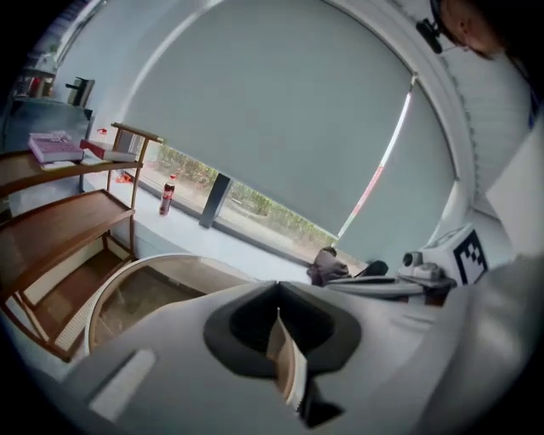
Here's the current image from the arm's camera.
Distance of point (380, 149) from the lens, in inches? about 26.4 in
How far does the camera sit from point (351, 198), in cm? about 77.3 cm
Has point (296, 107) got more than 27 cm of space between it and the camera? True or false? true
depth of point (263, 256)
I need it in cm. about 88.4 cm
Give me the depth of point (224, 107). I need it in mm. about 517 mm
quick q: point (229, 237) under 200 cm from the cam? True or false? true
